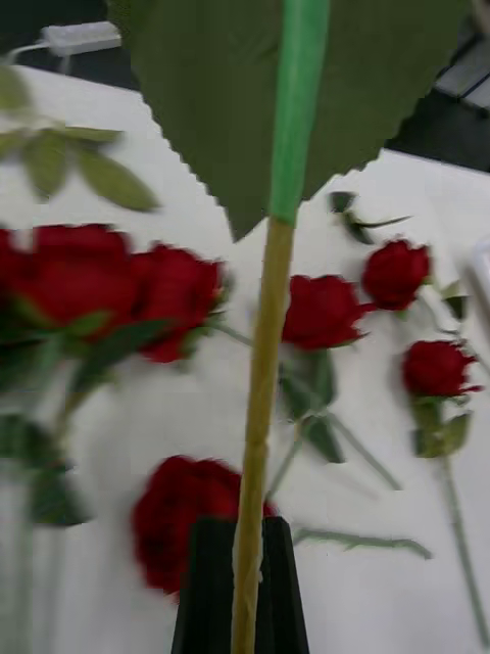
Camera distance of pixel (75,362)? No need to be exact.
282 mm.
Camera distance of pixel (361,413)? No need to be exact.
411 mm.
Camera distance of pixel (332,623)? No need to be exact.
316 mm.
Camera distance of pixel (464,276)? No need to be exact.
627 mm.
